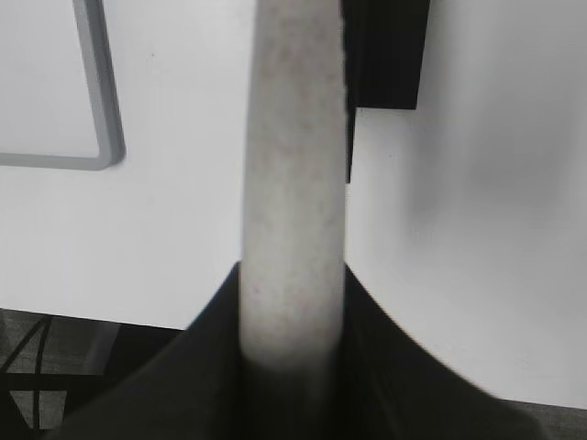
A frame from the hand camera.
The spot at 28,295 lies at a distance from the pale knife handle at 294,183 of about 12.8 in.
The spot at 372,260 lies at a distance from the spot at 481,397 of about 8.2 in.
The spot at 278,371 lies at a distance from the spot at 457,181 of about 7.8 in.
